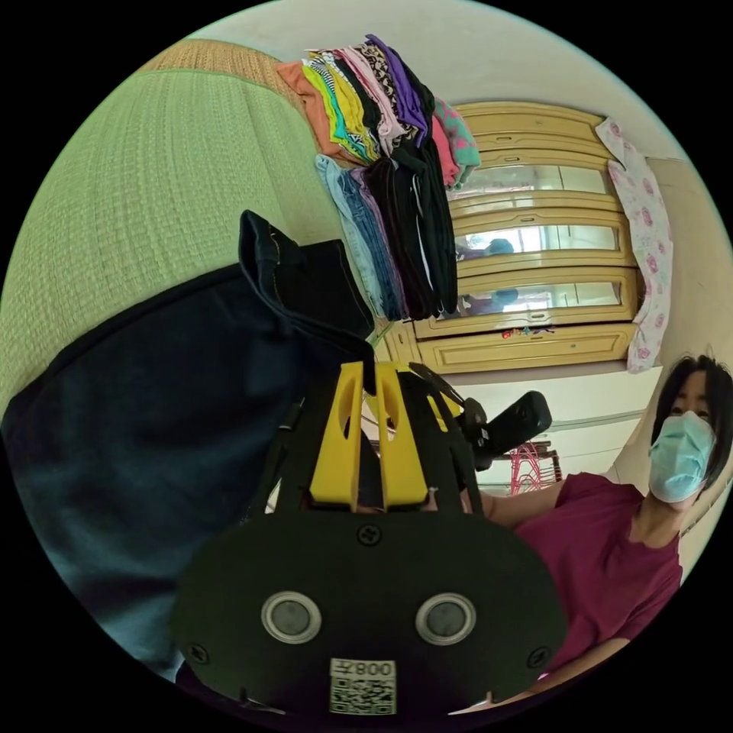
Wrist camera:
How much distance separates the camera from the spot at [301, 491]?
6.2 cm
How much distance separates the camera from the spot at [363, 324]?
56.4 cm
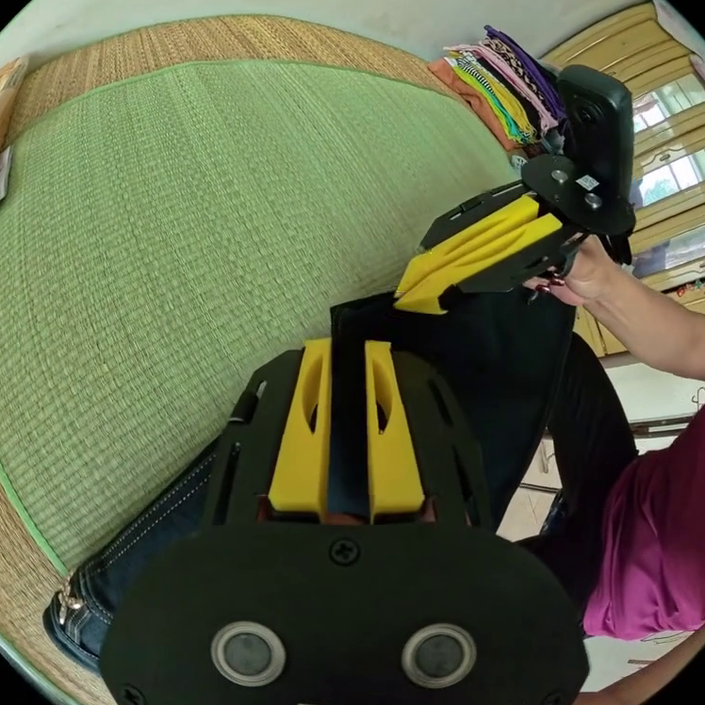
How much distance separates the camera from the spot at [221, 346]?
23.2 cm
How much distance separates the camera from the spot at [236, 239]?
25.3 cm
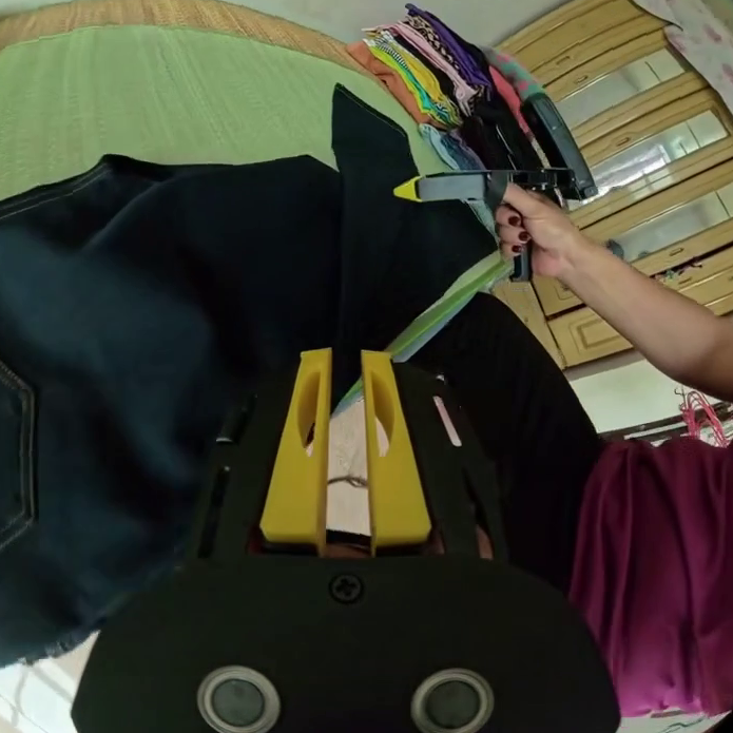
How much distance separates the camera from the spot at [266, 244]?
29.6 cm
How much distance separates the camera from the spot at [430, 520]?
6.7 cm
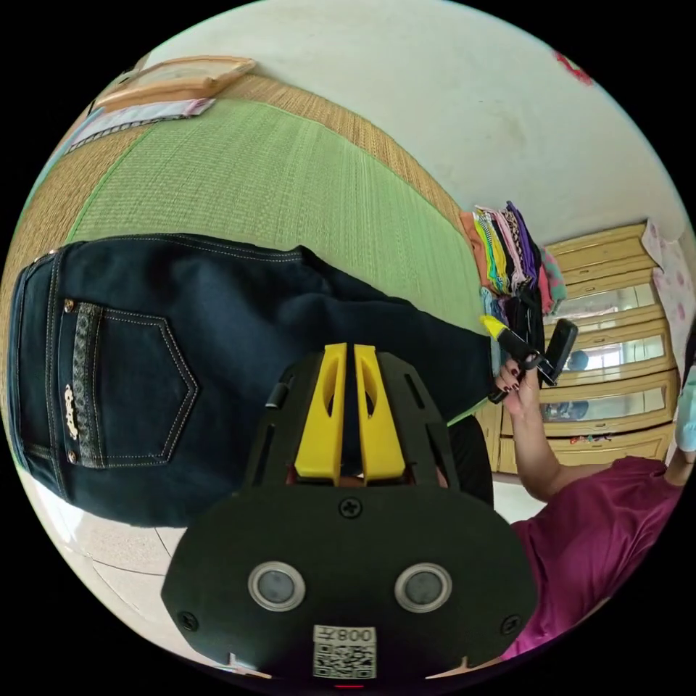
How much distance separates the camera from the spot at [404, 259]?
52.0 cm
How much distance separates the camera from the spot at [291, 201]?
32.2 cm
